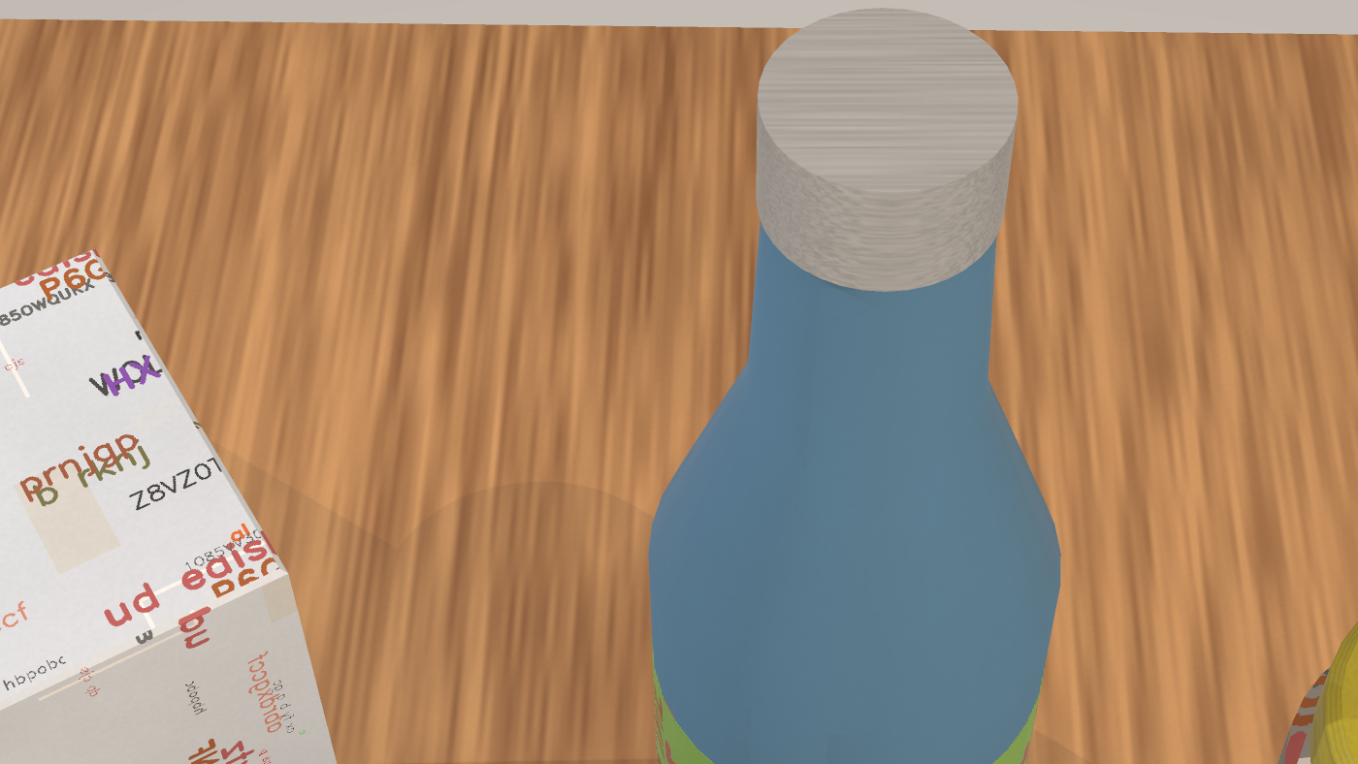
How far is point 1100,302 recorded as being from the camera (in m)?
0.560

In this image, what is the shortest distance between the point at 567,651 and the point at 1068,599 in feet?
0.348

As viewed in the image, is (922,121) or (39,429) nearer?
(922,121)

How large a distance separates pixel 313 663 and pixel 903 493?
0.729 feet

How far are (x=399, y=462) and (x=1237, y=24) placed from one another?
1.443 meters

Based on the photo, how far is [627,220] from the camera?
1.897ft

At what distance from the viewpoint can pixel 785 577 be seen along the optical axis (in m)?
0.321

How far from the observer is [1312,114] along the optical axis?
59.7 centimetres

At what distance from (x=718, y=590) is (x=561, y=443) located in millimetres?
209

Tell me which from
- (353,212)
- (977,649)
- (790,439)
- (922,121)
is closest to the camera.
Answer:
(922,121)

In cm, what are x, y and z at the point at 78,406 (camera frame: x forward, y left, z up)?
(34.4, 8.6, -0.4)

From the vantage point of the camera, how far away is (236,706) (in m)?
0.342

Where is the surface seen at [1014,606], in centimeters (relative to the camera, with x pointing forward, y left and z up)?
(33.3, -4.6, -3.1)

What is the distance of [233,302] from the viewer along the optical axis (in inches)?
22.21

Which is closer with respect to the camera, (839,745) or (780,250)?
(780,250)

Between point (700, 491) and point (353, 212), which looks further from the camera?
point (353, 212)

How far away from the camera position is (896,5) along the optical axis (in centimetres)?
187.8

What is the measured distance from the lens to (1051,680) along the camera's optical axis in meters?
0.497

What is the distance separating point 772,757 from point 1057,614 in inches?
6.97

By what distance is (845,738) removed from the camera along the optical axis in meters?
0.333

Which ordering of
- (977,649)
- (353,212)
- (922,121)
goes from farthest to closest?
(353,212) → (977,649) → (922,121)

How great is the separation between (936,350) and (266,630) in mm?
104

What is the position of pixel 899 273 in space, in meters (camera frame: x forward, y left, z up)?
(0.279, -0.026, 0.013)
